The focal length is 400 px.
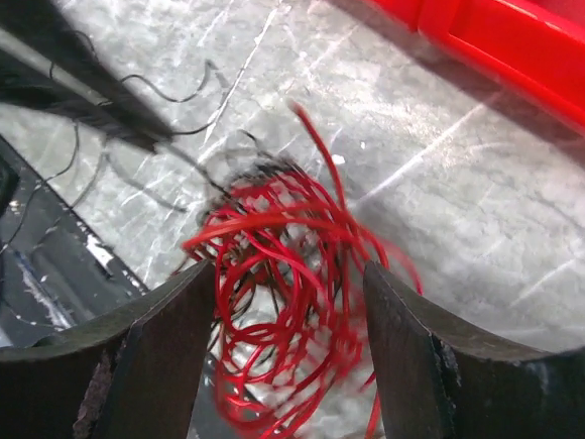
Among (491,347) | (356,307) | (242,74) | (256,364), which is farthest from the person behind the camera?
(242,74)

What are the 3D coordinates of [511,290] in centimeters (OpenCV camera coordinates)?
(9.4, 3.0, 16.5)

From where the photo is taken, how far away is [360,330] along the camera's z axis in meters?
0.187

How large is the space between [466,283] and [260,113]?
14.3cm

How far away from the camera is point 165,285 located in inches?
4.64

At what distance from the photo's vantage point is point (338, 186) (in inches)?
8.04

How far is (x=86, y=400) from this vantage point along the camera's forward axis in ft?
0.204

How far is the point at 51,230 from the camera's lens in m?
0.310

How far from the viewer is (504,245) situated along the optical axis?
0.168m

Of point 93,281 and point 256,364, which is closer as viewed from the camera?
point 256,364

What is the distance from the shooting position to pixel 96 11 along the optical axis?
1.015 ft

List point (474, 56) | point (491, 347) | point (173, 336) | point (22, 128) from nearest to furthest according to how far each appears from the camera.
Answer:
point (491, 347)
point (173, 336)
point (474, 56)
point (22, 128)

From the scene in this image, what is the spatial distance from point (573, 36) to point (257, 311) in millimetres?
183

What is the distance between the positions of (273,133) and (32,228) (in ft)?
0.744

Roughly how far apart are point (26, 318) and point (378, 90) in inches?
12.11

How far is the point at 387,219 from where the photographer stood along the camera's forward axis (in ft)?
0.630

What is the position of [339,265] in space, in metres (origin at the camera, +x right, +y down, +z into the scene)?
(0.021, 0.021, 0.179)

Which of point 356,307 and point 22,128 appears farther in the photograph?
point 22,128

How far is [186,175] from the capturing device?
0.832ft

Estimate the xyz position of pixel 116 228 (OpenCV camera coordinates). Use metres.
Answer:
(-0.123, 0.006, 0.279)

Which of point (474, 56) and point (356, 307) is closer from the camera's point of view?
point (474, 56)

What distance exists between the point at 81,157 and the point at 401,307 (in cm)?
28.7

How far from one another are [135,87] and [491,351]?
0.933 ft
